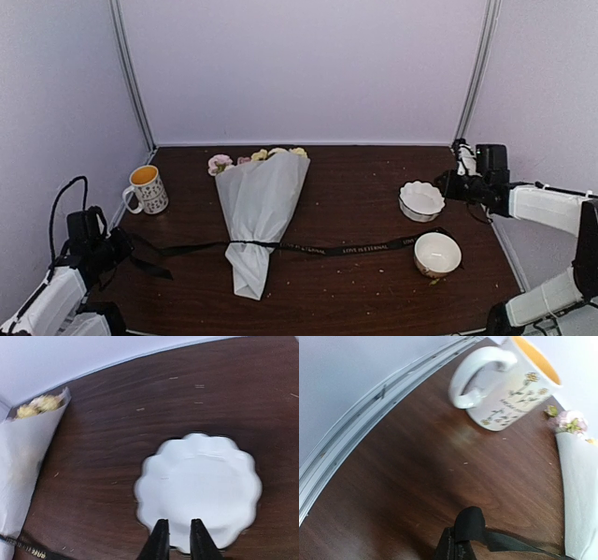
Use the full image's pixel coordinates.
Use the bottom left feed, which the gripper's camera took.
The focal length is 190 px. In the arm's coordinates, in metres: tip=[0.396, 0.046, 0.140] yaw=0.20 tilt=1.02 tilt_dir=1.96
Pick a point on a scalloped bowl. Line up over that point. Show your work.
Scalloped bowl: pixel (199, 486)
Where the gripper would land: (212, 529)
Gap right in the picture ≈ -0.012 m
Gap up in the picture ≈ 0.056 m
Picture right, in the arm's axes = (cos(yaw), sin(yaw)) = (cos(0.20), sin(0.20)) = (0.980, 0.199)
Picture up, in the arm's axes = (-sin(yaw), cos(yaw)) = (-0.199, 0.980)
Move = gap right × picture right + gap up × picture up = -0.012 × (0.980, 0.199) + 0.056 × (-0.199, 0.980) = (-0.023, 0.052) m
New position = tip + move = (0.396, 0.046) + (-0.023, 0.052) = (0.373, 0.098) m
Length of the move = √((-0.023)² + 0.052²) = 0.057 m
Lined up to begin with (within 0.02 m)? 0.057 ≥ 0.02, so no
